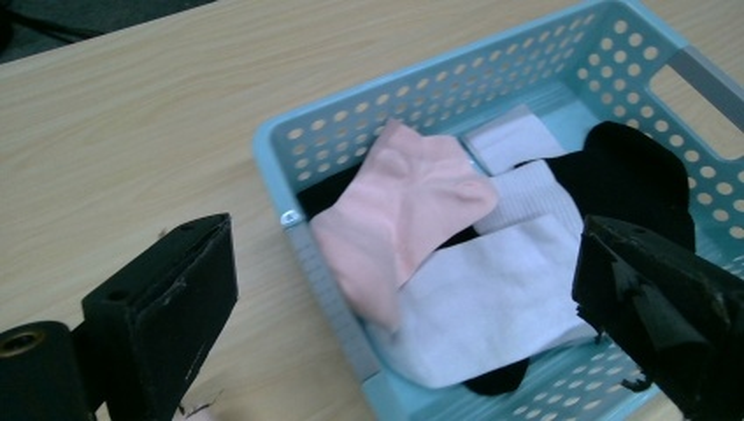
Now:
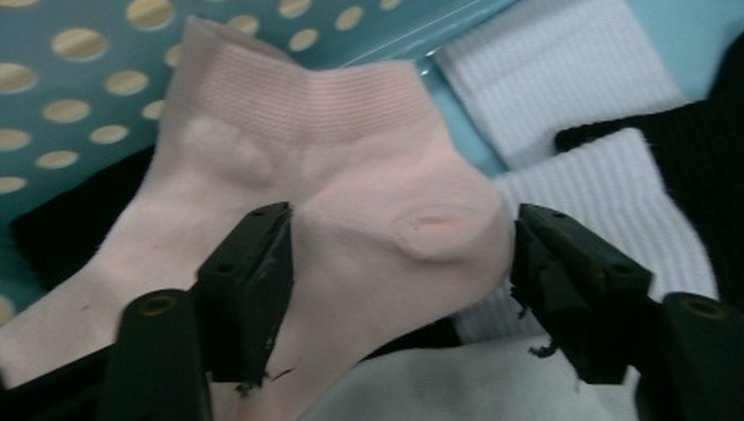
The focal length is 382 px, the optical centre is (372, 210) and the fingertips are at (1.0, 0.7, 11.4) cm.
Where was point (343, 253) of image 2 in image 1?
[435, 198]
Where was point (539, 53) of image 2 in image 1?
[504, 137]
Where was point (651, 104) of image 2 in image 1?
[552, 155]
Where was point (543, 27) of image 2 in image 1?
[505, 127]
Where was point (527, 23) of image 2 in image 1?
[498, 125]
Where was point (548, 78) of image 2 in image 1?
[509, 146]
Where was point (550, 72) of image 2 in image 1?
[510, 144]
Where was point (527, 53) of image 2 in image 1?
[499, 137]
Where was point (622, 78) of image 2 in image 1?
[540, 146]
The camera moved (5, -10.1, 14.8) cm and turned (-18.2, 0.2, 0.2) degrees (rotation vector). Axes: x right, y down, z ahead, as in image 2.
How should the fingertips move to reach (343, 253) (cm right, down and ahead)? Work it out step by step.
Match in image 1: (435, 198)
Lens distortion: small
Without the rotation = (435, 198) rotated by (18.2, -0.2, -0.2) degrees = (437, 71)
Parallax in y = 71 - 253 = -182 px
Pixels from centre = 71 - 210 = -139 px
Depth = (focal length · move down - pixels from centre · move ahead) / parallax = (382 · (-10.1) - (-139) · 14.8) / (-182) = (-3858.2 - (-2057.2)) / (-182) = -1801 / (-182) = 9.9 cm
Right of the camera = (x - centre x) · depth / focal length = (343 - 372) · 9.9 / 382 = -0.8 cm
Down from the camera = (y - centre y) · depth / focal length = (253 - 210) · 9.9 / 382 = 1.1 cm
Offset = (right, down, depth) - fingertips = (-0.8, 1.1, 9.9) - (1.0, 0.7, 11.4) = (-1.8, 0.4, -1.5) cm
Between the fingers? yes
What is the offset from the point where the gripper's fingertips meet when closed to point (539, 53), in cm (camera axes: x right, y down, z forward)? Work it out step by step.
Match in image 1: (504, 137)
Lens distortion: small
Without the rotation = (504, 137) rotated by (18.2, -0.2, -0.2) degrees = (518, -2)
Parallax in y = -2 - 53 = -55 px
Pixels from centre = -2 - 210 = -212 px
Depth = (focal length · move down - pixels from centre · move ahead) / parallax = (382 · (-10.1) - (-212) · 14.8) / (-55) = (-3858.2 - (-3137.6)) / (-55) = -720.6 / (-55) = 13.1 cm
Right of the camera = (x - centre x) · depth / focal length = (539 - 372) · 13.1 / 382 = 5.7 cm
Down from the camera = (y - centre y) · depth / focal length = (53 - 210) · 13.1 / 382 = -5.4 cm
Offset = (right, down, depth) - fingertips = (5.7, -5.4, 13.1) - (1.0, 0.7, 11.4) = (4.7, -6.1, 1.7) cm
Between the fingers? no
